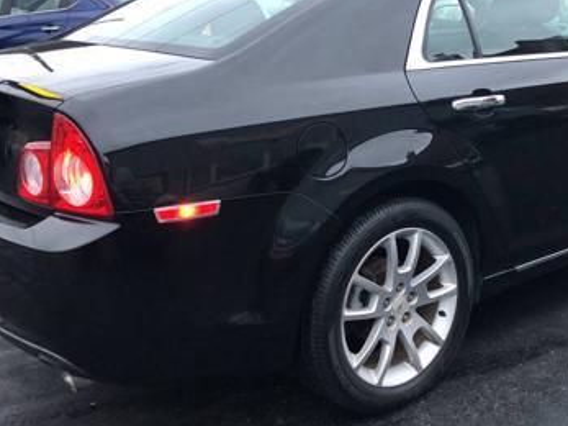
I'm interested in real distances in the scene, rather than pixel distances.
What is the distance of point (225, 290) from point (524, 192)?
4.30 ft

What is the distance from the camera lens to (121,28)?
11.7 feet

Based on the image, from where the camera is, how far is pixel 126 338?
8.50ft

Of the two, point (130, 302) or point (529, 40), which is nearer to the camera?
point (130, 302)

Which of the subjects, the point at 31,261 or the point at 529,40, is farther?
the point at 529,40

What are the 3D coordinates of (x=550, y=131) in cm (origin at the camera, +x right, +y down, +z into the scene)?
(105, -32, 332)

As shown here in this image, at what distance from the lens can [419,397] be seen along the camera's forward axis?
3.15 m

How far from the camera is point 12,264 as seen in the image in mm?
2694

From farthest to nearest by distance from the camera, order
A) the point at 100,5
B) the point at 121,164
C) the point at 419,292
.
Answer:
1. the point at 100,5
2. the point at 419,292
3. the point at 121,164

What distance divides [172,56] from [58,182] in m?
0.65

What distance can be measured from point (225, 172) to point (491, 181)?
1108 mm

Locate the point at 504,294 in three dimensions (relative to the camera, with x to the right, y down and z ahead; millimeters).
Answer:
(1047, 387, 4070)

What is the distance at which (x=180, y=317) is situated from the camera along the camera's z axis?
2.62 metres

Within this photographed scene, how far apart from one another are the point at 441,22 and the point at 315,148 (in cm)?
81

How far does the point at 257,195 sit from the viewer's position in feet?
8.66

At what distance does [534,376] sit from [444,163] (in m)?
0.92

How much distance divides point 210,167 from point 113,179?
0.90 ft

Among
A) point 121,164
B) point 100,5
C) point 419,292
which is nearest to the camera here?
point 121,164

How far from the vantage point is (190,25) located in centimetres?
329

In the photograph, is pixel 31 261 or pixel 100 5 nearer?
pixel 31 261

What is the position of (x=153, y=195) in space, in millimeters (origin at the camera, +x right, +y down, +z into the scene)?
(-364, -50, 2494)

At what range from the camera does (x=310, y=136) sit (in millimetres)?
2723

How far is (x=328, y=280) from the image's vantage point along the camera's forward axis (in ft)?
9.17
